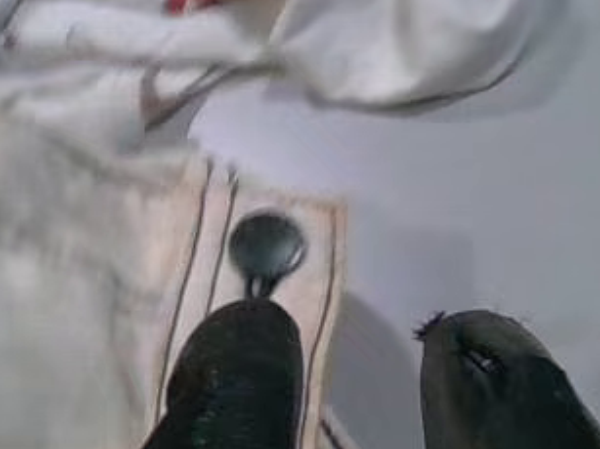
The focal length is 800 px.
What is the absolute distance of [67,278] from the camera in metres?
0.168

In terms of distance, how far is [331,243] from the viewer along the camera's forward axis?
0.188 metres

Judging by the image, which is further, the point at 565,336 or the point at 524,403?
the point at 565,336

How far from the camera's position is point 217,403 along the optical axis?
0.072 m

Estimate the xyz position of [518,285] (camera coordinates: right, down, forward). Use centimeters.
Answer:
(5.9, 1.7, 21.4)

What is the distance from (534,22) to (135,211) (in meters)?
0.159

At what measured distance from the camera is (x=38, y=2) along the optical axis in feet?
1.142

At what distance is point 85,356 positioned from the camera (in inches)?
6.27

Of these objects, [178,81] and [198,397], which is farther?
[178,81]

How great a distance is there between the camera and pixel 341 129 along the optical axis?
27.9cm

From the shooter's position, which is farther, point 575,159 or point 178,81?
point 178,81

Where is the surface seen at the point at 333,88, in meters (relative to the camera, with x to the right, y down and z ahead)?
(0.011, -0.048, 0.286)

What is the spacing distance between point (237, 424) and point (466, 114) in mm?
212

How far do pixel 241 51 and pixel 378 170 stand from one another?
8.6 centimetres

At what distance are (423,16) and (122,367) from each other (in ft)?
0.540

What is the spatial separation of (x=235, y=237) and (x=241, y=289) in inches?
0.58

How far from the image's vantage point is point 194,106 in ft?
1.034

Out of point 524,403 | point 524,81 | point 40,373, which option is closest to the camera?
point 524,403

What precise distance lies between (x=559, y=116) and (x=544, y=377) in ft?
0.621

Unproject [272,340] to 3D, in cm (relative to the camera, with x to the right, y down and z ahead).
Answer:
(-0.3, 1.3, 8.5)

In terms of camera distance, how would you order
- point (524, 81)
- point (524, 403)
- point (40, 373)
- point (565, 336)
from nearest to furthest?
point (524, 403) → point (40, 373) → point (565, 336) → point (524, 81)

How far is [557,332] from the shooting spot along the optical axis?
0.201 meters

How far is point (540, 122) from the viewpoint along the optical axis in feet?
0.828
